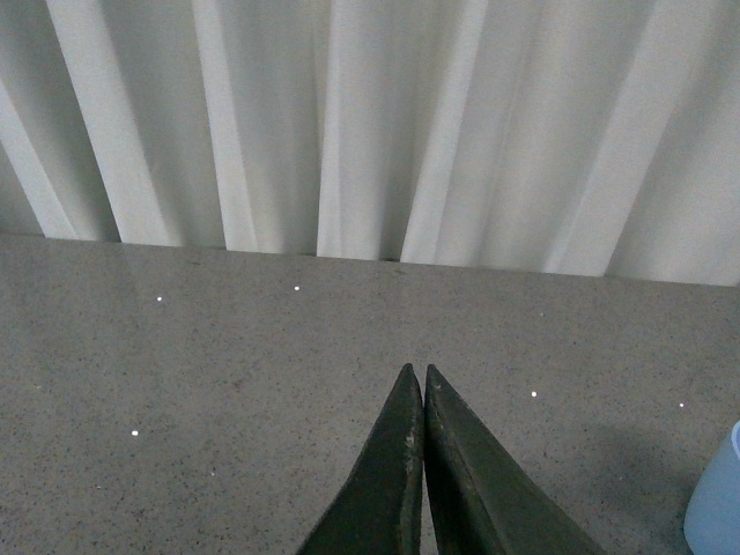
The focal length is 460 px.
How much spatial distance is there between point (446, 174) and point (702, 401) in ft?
1.18

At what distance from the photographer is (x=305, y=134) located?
59.1cm

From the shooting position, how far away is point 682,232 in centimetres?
59.7

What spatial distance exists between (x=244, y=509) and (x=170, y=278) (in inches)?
13.96

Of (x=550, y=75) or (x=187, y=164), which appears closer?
(x=550, y=75)

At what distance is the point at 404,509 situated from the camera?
0.202 ft

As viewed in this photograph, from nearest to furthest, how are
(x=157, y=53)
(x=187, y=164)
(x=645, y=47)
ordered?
(x=645, y=47) → (x=157, y=53) → (x=187, y=164)

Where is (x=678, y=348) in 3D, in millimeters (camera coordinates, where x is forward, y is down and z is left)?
(519, 73, -350)

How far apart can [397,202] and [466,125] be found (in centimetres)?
14.1

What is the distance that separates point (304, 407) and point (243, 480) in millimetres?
86

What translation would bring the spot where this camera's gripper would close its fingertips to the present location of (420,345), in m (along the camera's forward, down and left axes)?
(0.409, 0.046, -0.047)

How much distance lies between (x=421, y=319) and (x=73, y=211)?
1.676 ft

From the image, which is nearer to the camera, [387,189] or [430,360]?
[430,360]

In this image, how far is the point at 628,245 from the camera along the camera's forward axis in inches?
25.03

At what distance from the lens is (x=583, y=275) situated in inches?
25.31

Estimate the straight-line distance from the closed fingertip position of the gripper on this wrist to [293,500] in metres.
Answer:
0.30

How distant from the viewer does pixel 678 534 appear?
1.125 feet

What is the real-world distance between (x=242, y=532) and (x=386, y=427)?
0.31m

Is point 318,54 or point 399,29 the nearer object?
point 399,29

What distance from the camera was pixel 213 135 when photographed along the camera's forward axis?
0.56 metres

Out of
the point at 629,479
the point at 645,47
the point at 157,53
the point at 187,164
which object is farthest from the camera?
the point at 187,164

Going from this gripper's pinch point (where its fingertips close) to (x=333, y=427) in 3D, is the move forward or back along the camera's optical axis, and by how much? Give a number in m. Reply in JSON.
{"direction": "forward", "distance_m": 0.312}

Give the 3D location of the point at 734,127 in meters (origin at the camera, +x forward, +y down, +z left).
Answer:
(0.511, -0.175, -0.408)

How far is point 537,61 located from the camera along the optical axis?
496mm

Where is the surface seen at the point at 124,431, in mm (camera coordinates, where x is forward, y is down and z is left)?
(399, 129, 214)

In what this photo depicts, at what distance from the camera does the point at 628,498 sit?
36.5 centimetres

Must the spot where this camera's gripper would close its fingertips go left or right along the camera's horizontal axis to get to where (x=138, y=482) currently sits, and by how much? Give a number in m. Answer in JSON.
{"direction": "left", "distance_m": 0.191}
